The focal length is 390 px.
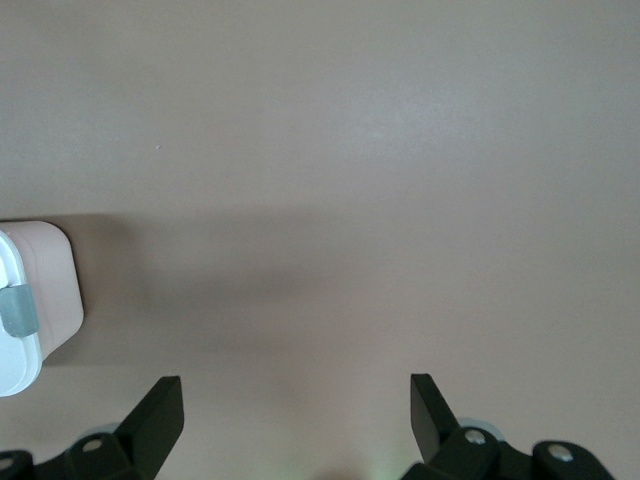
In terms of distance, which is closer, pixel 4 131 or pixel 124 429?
pixel 124 429

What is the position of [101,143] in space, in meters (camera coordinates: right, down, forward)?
(-0.332, -0.147, 0.577)

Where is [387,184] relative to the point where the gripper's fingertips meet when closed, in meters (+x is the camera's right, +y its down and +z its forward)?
(0.106, -0.144, 0.406)

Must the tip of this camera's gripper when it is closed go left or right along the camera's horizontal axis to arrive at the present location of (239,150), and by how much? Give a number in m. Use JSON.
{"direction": "left", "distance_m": 0.111}

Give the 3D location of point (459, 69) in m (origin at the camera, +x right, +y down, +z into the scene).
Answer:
(0.189, -0.238, 0.532)

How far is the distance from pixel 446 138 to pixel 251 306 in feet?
1.281

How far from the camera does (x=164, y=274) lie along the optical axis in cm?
61.6

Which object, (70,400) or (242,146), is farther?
(70,400)

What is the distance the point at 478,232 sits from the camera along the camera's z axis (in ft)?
1.896

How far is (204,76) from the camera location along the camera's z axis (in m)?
0.550

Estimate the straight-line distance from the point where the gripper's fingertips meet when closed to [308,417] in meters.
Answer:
0.551

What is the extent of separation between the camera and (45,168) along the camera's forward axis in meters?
0.589

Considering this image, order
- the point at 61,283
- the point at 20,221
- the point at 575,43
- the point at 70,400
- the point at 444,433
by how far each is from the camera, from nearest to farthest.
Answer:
the point at 444,433 < the point at 575,43 < the point at 61,283 < the point at 20,221 < the point at 70,400

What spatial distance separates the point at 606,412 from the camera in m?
0.630

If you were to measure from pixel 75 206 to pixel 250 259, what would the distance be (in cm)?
28.6

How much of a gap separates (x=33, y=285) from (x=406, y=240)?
51.6 centimetres

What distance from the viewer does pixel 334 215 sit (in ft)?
1.913

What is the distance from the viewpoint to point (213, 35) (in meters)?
0.538

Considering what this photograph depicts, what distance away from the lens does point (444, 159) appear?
1.831 feet

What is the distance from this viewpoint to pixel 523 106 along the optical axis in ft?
1.763

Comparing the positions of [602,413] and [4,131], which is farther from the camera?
[602,413]

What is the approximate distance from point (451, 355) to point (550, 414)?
0.200 metres

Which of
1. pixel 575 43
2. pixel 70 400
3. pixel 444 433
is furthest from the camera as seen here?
pixel 70 400

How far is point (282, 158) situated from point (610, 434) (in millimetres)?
700

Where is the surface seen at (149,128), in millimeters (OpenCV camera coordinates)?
(-256, -167, 569)

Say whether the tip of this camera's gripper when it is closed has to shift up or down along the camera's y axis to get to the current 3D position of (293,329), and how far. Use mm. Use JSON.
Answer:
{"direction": "down", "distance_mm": 82}

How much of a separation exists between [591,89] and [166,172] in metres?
0.618
